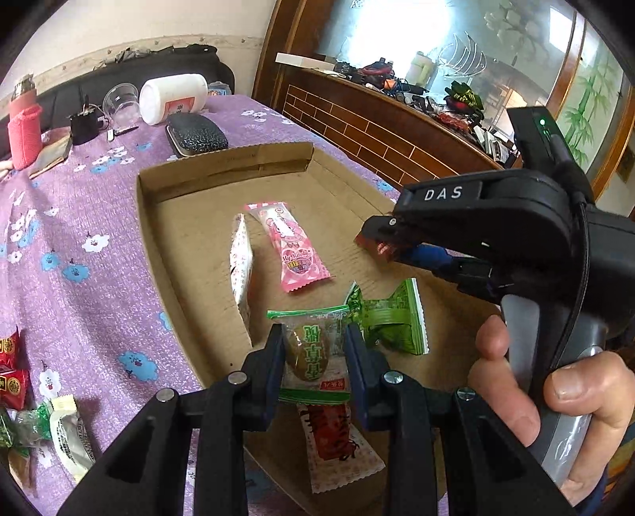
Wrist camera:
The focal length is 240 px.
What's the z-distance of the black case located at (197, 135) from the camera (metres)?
0.228 m
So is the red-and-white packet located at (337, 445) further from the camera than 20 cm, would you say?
nope
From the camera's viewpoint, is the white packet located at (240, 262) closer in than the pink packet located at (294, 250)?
yep
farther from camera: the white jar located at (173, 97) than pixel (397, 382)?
yep
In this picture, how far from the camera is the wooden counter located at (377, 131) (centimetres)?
77.6 cm
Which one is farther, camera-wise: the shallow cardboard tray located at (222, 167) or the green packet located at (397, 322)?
the shallow cardboard tray
